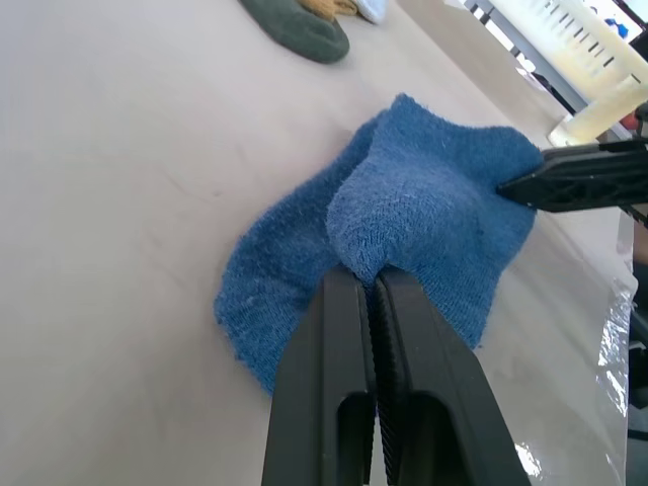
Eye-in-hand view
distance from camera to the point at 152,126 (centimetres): 14.3
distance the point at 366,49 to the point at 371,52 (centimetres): 0.4
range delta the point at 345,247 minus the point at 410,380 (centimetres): 3.3
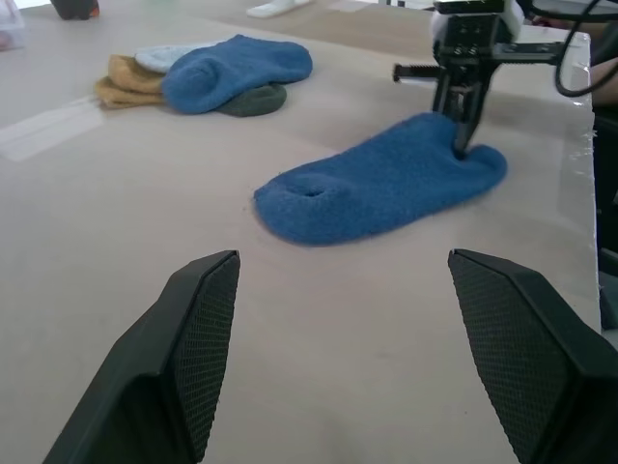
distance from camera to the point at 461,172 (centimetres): 24.8
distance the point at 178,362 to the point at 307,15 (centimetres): 65.1
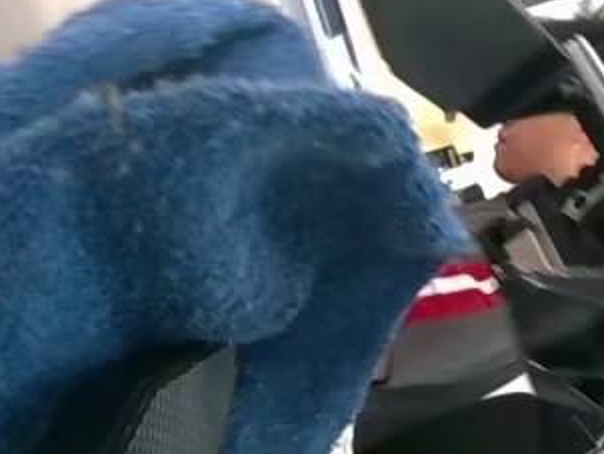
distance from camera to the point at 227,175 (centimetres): 7.8
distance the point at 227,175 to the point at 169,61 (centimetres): 2.2
